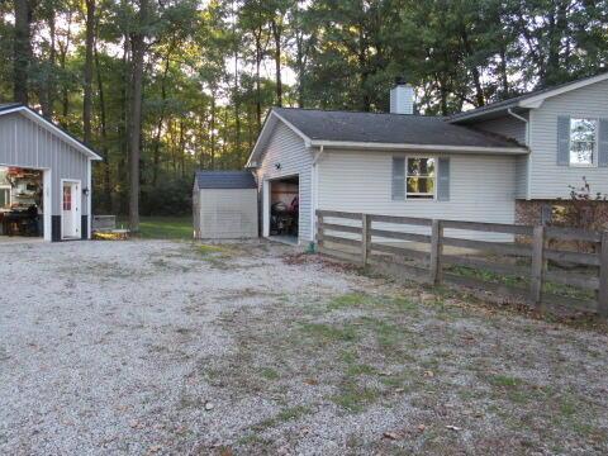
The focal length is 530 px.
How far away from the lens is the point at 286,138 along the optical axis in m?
16.3

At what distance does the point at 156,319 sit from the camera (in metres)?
6.16

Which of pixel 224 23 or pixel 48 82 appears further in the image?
pixel 224 23

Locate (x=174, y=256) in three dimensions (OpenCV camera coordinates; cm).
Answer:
(-311, 68, 1261)

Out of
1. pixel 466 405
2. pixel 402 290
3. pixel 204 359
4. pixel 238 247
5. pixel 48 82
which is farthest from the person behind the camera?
pixel 48 82

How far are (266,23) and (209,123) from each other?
391 inches

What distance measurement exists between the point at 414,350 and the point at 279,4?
30.1 metres

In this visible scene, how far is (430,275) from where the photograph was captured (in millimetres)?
8645

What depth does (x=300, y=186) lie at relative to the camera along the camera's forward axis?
15.0 meters

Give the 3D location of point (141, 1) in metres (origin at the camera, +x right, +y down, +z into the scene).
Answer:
(-7.06, -9.81, 22.76)

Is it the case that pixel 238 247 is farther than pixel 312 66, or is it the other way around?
pixel 312 66

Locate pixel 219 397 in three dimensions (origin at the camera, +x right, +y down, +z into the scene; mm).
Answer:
(-607, 1217, 3801)

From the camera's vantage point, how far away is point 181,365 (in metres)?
4.48

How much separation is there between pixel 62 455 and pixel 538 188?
593 inches

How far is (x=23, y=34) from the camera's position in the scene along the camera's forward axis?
21022mm

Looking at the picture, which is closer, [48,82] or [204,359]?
[204,359]

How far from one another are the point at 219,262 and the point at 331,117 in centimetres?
724

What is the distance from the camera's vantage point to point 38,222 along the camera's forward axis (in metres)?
17.9

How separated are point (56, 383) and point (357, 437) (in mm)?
2382

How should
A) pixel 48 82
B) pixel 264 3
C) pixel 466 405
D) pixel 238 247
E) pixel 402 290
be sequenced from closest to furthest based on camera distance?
pixel 466 405 → pixel 402 290 → pixel 238 247 → pixel 48 82 → pixel 264 3

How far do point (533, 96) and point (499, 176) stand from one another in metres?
2.40

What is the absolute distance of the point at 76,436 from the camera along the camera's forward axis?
3167 millimetres

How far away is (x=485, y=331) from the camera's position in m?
5.83
